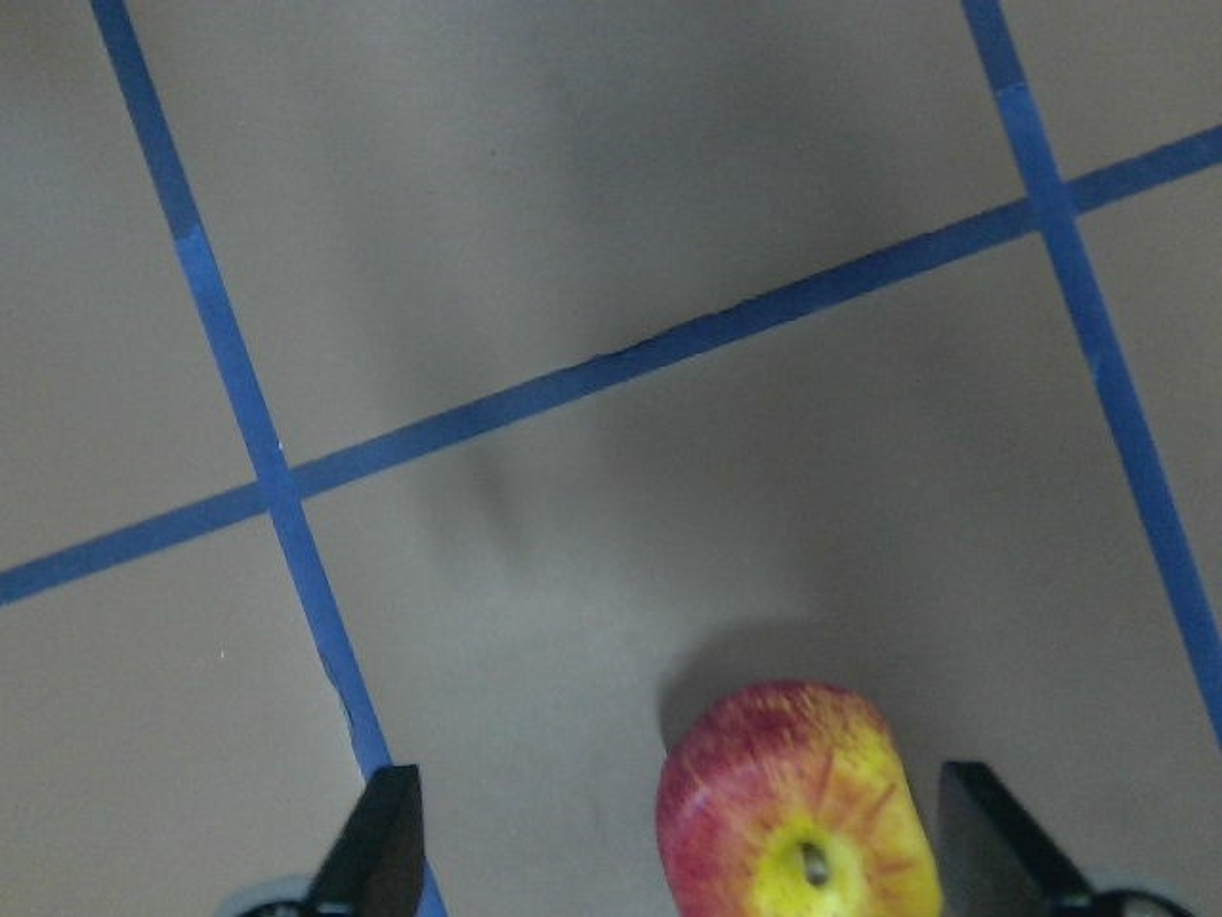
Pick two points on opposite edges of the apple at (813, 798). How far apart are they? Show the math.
Physical size ≈ 5.8 cm
Opposite edges: (657, 798), (911, 798)
Size in pixels = 911 - 657 = 254 px
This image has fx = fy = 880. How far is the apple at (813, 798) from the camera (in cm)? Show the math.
Depth = focal length · physical size / size in pixels = 880 · 5.8 / 254 = 20.1 cm
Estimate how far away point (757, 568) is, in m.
0.26
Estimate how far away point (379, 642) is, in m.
0.26
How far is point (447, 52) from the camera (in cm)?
25.7
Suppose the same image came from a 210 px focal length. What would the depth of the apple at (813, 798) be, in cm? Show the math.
Depth = focal length · physical size / size in pixels = 210 · 5.8 / 254 = 4.8 cm
